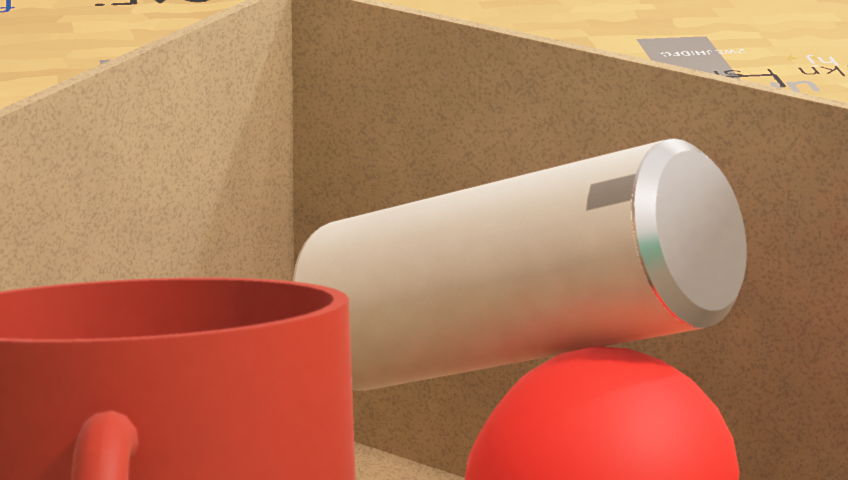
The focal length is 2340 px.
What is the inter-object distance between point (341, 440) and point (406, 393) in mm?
352

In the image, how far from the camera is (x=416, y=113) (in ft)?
2.55

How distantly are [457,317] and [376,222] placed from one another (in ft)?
0.15

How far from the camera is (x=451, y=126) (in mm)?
772

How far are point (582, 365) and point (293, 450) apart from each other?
7.93 inches

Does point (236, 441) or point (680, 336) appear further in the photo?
point (680, 336)

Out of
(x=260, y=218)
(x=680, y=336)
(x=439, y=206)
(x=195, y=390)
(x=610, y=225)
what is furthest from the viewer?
(x=260, y=218)

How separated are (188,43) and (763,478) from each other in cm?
23.1

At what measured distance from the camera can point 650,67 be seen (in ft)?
2.37

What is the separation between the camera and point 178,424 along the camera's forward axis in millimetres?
441

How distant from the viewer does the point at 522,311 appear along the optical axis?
65.6 centimetres

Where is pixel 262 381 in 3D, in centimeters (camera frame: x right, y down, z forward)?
(-3.1, 2.7, 44.9)

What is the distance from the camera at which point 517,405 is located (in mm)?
642

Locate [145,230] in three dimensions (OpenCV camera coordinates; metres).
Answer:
(-0.089, -0.003, 0.749)

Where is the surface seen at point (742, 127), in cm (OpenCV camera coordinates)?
(9.7, -3.4, 71.3)

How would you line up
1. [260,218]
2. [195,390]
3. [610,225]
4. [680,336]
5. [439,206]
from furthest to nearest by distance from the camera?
[260,218] → [680,336] → [439,206] → [610,225] → [195,390]

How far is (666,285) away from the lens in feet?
2.06

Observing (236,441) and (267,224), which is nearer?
(236,441)

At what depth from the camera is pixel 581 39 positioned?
125.4 centimetres

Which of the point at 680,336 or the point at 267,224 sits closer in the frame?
the point at 680,336

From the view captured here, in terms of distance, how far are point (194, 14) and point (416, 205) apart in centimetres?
61.2

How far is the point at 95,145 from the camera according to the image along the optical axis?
71.7 cm

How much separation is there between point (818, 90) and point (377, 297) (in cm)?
55.5
